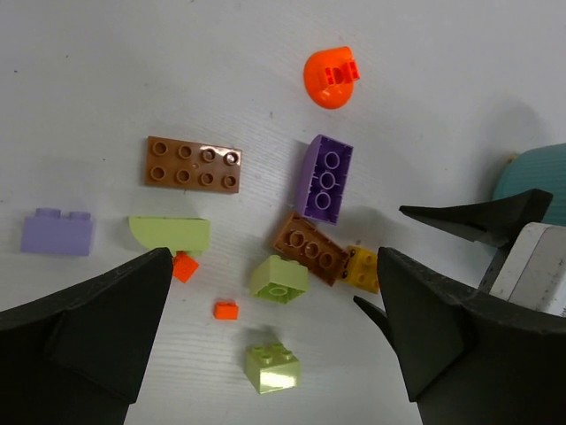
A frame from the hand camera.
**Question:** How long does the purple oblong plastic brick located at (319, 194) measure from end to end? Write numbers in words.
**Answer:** sixty-two millimetres

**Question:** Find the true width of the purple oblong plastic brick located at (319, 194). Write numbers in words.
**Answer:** thirty-six millimetres

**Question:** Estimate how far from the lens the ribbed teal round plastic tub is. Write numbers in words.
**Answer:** three hundred twenty-two millimetres

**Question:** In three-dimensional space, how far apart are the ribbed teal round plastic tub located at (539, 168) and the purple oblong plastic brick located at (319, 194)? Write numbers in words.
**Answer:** two hundred twenty-three millimetres

